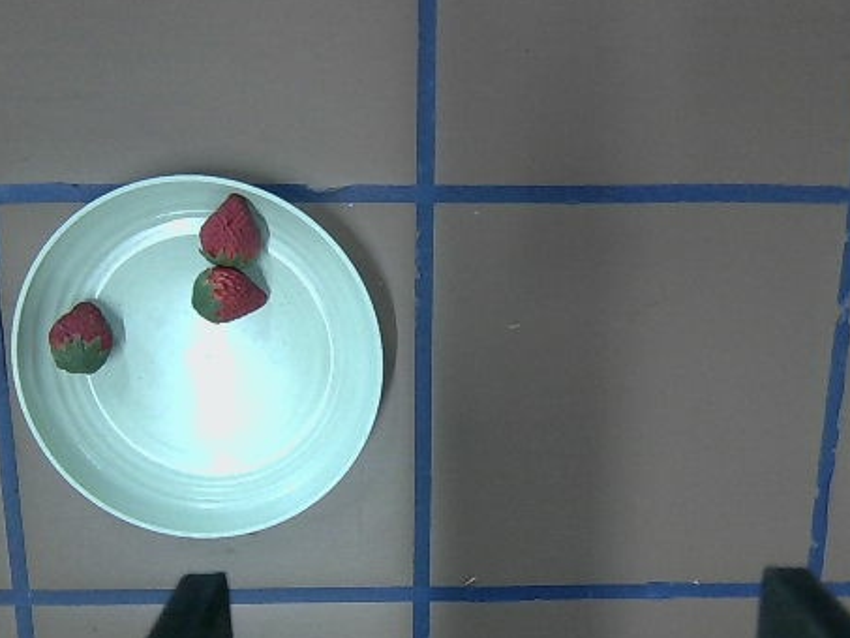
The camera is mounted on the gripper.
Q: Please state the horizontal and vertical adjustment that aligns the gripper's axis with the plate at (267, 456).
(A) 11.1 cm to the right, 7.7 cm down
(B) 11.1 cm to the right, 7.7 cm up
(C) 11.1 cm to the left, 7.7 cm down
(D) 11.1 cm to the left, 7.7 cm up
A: (C)
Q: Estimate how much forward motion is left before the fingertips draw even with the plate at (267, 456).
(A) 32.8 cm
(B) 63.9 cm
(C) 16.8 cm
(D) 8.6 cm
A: (A)
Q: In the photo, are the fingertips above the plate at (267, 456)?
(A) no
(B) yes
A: (A)
